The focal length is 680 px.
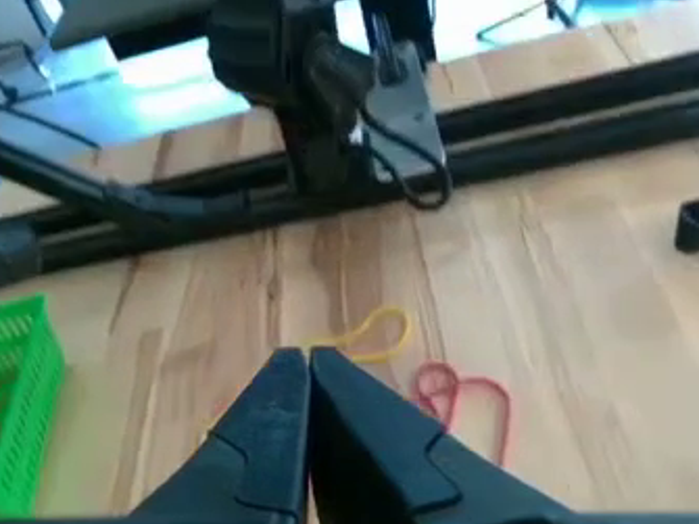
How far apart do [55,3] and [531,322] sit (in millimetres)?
3449

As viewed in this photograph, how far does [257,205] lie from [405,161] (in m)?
0.116

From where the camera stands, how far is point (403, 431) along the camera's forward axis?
0.248ft

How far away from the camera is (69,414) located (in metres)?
0.429

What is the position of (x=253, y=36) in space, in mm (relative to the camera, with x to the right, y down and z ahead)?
(-59, -138, 410)

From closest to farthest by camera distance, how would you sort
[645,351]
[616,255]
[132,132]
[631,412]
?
[631,412]
[645,351]
[616,255]
[132,132]

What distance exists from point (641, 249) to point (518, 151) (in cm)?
11.3

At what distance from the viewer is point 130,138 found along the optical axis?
0.739 m

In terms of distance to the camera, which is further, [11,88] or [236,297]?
[11,88]

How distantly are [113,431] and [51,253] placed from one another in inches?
7.89

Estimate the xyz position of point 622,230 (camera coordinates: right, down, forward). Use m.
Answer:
(0.165, -0.019, 0.445)

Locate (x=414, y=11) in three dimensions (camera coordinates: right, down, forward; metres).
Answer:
(0.068, -0.275, 0.760)

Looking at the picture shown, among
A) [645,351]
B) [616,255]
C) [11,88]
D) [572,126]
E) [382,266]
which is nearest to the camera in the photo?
[645,351]

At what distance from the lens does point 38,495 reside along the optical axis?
387 mm

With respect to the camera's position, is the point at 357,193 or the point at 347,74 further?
the point at 357,193

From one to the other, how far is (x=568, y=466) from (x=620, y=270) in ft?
0.440

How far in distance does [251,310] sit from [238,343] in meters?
0.029

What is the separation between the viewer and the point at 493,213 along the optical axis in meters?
0.481

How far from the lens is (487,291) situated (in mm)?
432

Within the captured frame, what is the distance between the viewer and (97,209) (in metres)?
0.496

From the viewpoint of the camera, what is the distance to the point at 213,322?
46.2 centimetres

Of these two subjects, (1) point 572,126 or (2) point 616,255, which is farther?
(1) point 572,126

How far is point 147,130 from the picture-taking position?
2.447ft
